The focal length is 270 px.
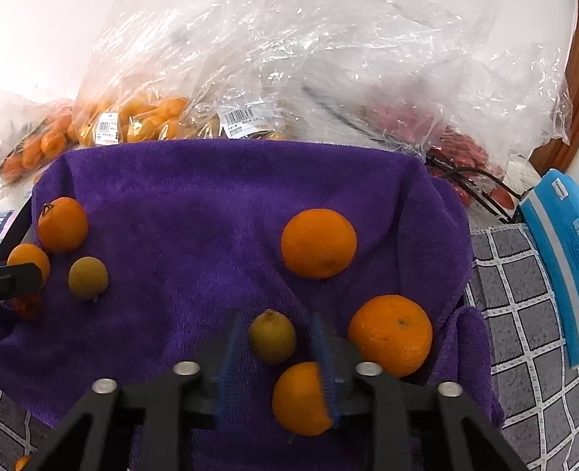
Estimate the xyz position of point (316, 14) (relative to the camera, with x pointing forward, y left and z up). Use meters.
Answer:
(0.152, -0.022, 0.162)

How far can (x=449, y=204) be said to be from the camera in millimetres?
160

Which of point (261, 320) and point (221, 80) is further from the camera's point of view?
point (221, 80)

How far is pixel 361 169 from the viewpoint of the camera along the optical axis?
0.186m

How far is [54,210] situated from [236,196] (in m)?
0.139

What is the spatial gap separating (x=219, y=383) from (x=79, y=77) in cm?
44.2

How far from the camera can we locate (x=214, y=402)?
0.209ft

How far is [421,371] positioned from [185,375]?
0.104m

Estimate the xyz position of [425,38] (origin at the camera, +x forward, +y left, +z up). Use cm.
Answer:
(12.6, -8.8, 12.6)

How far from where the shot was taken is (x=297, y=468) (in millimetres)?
90

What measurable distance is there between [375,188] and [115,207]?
7.80 inches

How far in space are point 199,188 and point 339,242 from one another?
0.118 meters

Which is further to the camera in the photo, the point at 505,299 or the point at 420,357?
the point at 505,299

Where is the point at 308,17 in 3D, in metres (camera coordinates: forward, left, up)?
(0.155, -0.016, 0.162)

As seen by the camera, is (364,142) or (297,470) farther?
(364,142)

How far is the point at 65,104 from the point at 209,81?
270mm

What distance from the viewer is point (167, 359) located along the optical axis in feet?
0.400

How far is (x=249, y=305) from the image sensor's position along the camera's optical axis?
144mm

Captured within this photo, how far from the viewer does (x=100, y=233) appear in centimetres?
17.1

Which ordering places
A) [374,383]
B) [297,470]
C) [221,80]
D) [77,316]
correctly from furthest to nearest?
1. [221,80]
2. [77,316]
3. [297,470]
4. [374,383]

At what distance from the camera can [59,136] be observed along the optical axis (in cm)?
25.2

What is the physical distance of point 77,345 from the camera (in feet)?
0.387

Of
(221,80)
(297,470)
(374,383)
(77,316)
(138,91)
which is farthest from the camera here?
(138,91)
